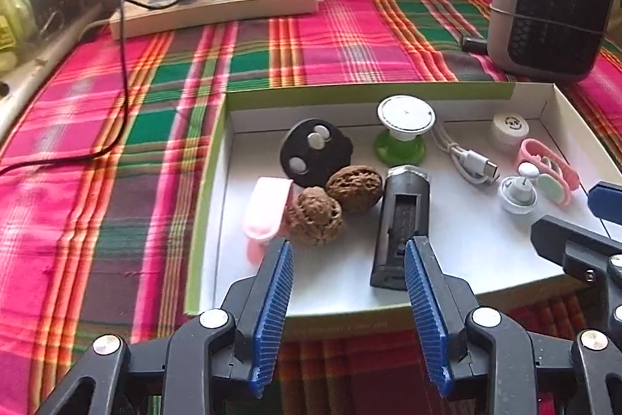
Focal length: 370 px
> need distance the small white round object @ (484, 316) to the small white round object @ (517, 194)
0.137 meters
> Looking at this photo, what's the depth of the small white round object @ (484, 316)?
0.076 meters
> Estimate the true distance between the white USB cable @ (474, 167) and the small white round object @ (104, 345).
0.206 meters
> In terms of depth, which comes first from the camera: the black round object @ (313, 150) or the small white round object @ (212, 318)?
the small white round object
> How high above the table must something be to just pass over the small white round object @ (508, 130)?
0.022 meters
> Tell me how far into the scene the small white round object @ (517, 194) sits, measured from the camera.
0.196 meters
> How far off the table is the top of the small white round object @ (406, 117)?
0.035 meters
